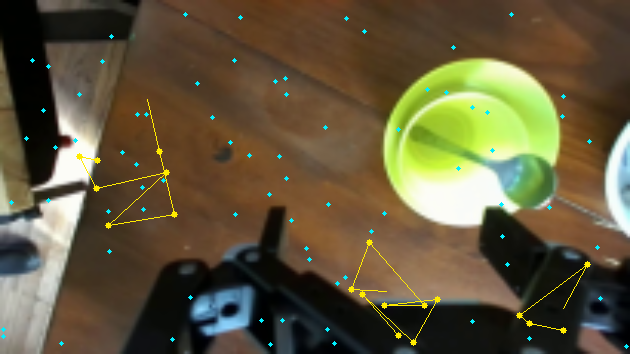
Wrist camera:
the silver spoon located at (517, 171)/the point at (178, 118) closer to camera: the silver spoon located at (517, 171)
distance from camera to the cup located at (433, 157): 11.8 inches
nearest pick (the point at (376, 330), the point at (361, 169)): the point at (376, 330)
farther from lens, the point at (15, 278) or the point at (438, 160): the point at (15, 278)
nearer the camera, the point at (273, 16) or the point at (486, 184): the point at (486, 184)
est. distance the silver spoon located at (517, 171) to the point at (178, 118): 10.9 inches
